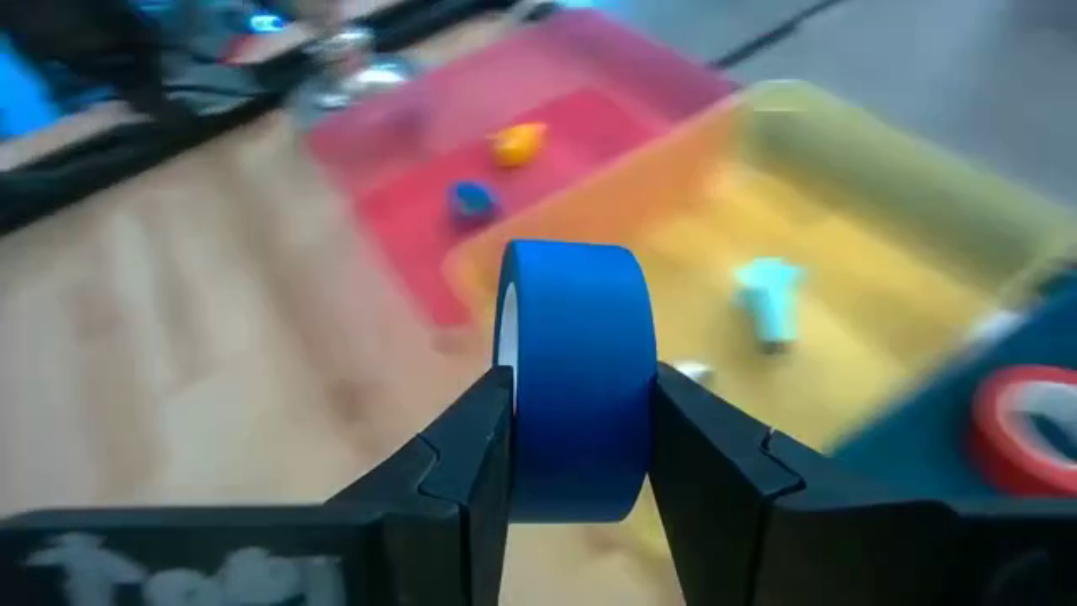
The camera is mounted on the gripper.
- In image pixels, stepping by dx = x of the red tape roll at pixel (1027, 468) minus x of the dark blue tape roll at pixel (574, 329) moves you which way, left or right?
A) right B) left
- A)
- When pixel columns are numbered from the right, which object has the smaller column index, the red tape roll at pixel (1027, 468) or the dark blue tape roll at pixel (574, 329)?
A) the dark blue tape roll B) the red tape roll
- B)
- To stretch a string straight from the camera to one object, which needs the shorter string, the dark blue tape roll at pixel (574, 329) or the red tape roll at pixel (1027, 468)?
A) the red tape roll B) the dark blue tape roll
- B)
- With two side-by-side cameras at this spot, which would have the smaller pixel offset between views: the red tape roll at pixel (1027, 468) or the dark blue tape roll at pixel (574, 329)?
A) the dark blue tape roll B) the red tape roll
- B)
